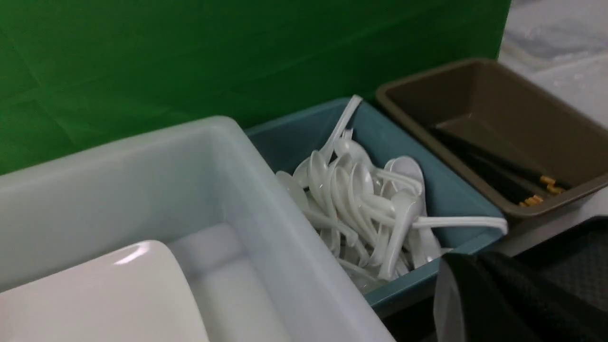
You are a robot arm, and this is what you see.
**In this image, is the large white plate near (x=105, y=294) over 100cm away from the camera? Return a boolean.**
False

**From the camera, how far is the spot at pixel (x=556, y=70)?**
88.0cm

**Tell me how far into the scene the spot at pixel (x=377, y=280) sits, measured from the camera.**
43.2cm

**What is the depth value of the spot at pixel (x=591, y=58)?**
91.6cm

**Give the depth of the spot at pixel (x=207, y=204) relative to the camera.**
55.4cm

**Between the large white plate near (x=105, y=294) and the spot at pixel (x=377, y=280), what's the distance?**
31.6cm

